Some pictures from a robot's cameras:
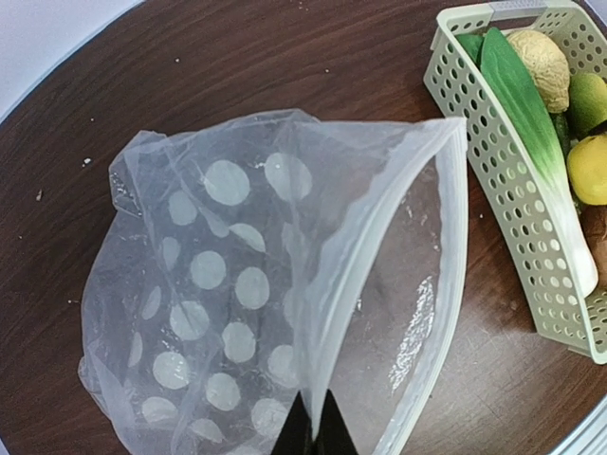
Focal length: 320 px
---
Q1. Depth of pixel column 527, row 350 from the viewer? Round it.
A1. roughly 24 centimetres

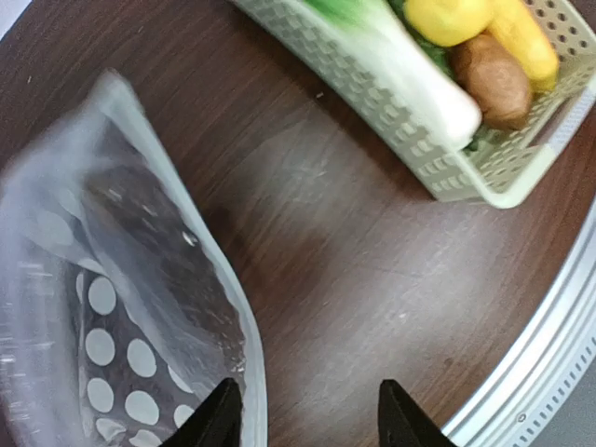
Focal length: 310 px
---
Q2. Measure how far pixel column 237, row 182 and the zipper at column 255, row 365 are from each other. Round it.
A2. roughly 14 centimetres

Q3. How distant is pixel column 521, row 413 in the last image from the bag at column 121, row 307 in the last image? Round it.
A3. roughly 40 centimetres

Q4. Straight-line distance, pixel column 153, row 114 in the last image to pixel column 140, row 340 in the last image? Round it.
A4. roughly 19 centimetres

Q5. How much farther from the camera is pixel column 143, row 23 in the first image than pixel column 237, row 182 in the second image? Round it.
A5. 5 centimetres

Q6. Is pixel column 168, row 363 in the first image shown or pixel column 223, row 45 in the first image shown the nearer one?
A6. pixel column 168, row 363 in the first image shown

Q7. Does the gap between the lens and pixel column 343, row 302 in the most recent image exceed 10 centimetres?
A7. yes

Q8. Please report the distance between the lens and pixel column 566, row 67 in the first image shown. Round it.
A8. roughly 20 centimetres

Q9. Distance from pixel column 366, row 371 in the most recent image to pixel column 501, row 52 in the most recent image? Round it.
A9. roughly 27 centimetres

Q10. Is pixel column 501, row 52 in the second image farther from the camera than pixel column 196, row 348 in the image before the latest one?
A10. no

